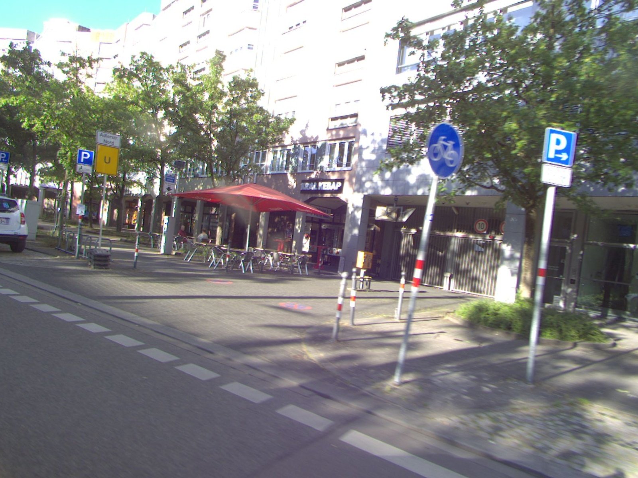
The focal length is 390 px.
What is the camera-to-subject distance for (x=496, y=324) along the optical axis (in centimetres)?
845

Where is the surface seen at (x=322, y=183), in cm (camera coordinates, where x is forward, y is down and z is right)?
(1993, -267, 20)

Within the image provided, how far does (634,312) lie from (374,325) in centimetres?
1427

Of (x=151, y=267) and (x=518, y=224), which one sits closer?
(x=151, y=267)

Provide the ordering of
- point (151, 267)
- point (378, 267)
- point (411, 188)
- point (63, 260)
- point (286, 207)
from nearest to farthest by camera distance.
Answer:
point (63, 260) < point (151, 267) < point (411, 188) < point (286, 207) < point (378, 267)

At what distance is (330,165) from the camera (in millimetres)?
20281

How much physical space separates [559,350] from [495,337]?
3.70 ft

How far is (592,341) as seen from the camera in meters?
8.01

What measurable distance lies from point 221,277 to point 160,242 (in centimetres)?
998

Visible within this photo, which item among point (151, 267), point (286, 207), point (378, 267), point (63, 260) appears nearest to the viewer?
point (63, 260)

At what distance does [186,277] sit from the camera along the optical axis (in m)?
11.2

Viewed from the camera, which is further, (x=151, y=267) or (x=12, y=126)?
(x=12, y=126)

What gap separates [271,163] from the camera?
23.5m

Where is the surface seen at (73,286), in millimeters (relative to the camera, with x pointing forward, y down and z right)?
(7982, 930, -4957)

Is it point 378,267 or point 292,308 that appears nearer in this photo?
point 292,308

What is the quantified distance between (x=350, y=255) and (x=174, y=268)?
813 cm

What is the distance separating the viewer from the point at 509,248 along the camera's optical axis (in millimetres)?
13301

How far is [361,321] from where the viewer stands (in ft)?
26.3

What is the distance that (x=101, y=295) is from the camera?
7503 millimetres

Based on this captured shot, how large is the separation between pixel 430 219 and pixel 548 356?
16.4 meters

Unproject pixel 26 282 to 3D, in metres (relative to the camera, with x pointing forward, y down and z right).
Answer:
(7.95, 0.84, -5.86)

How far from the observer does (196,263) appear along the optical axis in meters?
15.1

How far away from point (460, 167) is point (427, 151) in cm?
76
